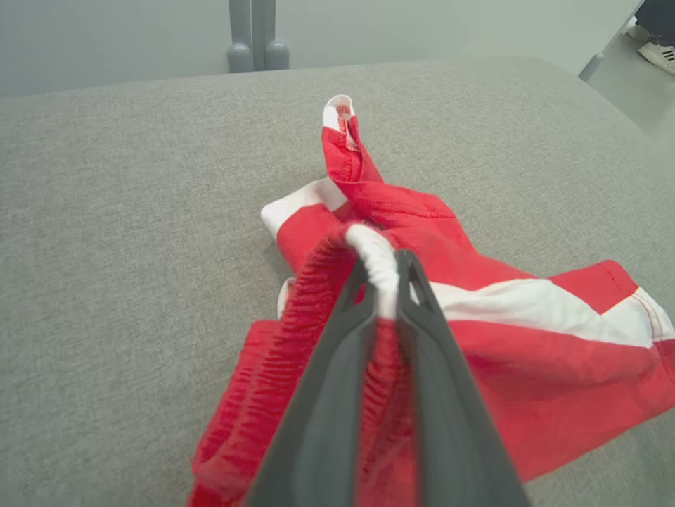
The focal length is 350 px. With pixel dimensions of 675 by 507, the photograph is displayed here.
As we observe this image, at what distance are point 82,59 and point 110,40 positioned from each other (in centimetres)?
4.8

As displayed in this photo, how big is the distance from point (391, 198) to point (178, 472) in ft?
0.58

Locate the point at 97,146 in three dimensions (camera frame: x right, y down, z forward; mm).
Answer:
(-169, -76, 252)

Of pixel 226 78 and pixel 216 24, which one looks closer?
pixel 226 78

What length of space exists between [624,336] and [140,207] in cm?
33.0

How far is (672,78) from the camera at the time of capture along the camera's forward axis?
5.144ft

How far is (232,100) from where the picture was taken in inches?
12.01

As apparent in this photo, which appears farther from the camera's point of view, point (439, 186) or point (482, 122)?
point (482, 122)

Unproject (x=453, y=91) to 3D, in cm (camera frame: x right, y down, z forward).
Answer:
(13.5, -18.9, 37.8)

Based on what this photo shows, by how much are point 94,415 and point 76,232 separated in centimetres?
10.6

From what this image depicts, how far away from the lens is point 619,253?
0.28 metres

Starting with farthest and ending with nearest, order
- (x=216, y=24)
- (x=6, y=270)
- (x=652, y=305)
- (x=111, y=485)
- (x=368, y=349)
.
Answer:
(x=216, y=24)
(x=652, y=305)
(x=6, y=270)
(x=111, y=485)
(x=368, y=349)

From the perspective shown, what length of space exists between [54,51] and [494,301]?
0.63m

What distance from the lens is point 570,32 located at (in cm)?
79.5

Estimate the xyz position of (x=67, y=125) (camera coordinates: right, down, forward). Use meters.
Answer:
(-0.198, -0.094, 0.262)

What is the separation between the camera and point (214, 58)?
1.879 ft

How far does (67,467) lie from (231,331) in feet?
0.29

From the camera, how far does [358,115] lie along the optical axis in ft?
1.03

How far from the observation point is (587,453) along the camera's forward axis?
0.20 meters

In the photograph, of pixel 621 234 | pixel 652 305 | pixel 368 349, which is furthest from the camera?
pixel 621 234

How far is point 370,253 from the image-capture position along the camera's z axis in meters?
0.09

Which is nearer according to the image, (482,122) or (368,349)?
(368,349)

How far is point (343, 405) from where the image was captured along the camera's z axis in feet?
0.20
